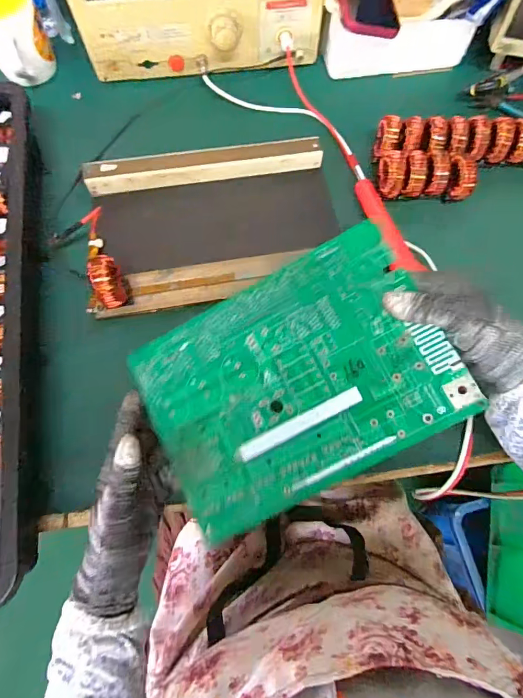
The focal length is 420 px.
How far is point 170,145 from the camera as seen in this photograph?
58.9 centimetres

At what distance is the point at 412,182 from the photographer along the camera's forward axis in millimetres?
515

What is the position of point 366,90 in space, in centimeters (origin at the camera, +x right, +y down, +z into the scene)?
(18.3, -44.8, 71.2)

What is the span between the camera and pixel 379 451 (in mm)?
341

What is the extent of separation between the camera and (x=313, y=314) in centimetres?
36.7

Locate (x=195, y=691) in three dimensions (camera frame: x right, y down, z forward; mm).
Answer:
(-40, 213, 267)

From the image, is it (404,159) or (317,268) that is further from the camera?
(404,159)

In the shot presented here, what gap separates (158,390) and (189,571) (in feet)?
0.820

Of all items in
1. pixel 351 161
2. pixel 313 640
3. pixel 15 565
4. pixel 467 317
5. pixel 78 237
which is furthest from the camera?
pixel 351 161

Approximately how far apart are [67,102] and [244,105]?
247mm

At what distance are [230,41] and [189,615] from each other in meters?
0.707

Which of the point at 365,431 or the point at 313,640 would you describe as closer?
the point at 313,640

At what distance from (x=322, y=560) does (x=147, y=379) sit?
0.969 ft

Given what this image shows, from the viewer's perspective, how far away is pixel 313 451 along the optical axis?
35.1 cm

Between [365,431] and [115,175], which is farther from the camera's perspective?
[115,175]

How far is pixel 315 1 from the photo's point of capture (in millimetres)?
542

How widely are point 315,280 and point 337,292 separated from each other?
0.023 meters

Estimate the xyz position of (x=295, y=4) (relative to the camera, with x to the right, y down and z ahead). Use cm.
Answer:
(4.5, -45.5, 54.3)

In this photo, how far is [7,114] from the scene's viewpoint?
507 millimetres

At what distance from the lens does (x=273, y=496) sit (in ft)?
1.158

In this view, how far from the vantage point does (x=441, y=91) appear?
68.2 cm

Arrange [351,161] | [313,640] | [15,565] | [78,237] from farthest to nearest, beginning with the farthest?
[351,161]
[78,237]
[15,565]
[313,640]

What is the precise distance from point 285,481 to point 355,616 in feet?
0.358
